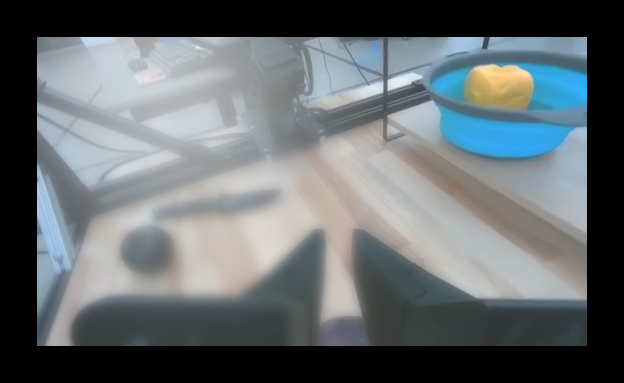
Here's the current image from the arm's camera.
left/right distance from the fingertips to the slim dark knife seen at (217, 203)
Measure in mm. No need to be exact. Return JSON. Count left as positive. {"left_mm": 150}
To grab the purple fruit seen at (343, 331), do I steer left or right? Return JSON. {"estimate": "right"}
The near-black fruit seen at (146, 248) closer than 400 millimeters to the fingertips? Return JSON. {"estimate": true}
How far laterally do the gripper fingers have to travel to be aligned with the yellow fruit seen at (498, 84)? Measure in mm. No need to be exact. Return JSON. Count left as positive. {"left_mm": -219}
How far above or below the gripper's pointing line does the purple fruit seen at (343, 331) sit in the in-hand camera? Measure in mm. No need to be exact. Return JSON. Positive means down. {"down_mm": 114}
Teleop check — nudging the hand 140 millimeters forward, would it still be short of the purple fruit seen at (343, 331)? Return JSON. {"estimate": false}
